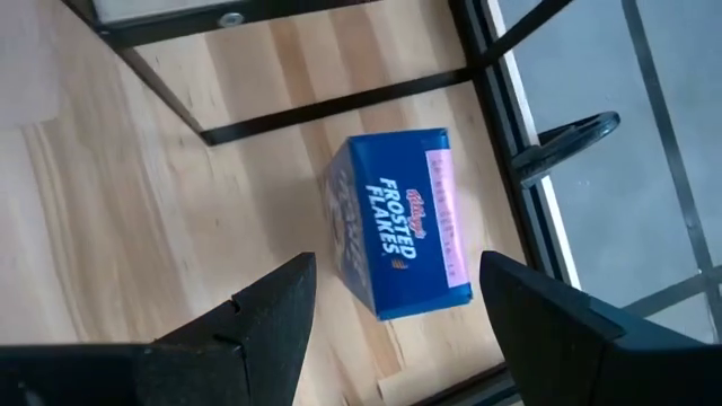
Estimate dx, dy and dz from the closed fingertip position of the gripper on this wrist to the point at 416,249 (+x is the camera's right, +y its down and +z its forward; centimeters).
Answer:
(0.9, -0.1, 3.3)

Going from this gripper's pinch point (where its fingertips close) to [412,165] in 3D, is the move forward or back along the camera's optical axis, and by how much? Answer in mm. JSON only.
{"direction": "forward", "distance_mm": 35}

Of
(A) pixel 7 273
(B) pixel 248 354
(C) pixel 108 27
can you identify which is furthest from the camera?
(A) pixel 7 273

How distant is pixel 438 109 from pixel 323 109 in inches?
3.53

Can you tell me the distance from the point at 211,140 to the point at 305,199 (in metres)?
0.073

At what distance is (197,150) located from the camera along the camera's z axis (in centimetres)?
24.2

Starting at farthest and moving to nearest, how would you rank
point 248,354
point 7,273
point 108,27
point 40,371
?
point 7,273 → point 108,27 → point 248,354 → point 40,371

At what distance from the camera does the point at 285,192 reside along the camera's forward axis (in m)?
0.254

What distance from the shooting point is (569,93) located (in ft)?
4.407

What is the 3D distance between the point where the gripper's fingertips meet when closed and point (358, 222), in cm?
4.4

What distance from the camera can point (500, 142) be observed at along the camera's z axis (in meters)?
0.286

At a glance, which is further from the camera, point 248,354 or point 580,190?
point 580,190

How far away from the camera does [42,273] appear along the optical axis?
218 mm

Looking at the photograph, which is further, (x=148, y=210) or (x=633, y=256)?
(x=633, y=256)

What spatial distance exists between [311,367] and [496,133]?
0.727 feet

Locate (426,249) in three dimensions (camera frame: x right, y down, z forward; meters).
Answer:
(0.023, 0.018, 0.143)

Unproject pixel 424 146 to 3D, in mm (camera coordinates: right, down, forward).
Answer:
(23, -23, 145)

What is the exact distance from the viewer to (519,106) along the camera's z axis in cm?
28.0

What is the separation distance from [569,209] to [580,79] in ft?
1.611

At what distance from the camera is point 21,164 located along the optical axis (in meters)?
0.218

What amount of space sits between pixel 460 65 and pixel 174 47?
0.209m

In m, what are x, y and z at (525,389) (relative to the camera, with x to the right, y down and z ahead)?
(0.036, 0.042, 0.082)

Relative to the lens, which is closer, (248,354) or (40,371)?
(40,371)

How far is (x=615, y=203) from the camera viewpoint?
137.0 cm

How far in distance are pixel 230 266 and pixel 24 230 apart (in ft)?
0.396

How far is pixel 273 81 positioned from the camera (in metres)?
0.255

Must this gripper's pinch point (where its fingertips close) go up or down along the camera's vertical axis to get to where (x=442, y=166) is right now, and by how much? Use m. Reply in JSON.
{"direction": "up", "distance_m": 0.034}
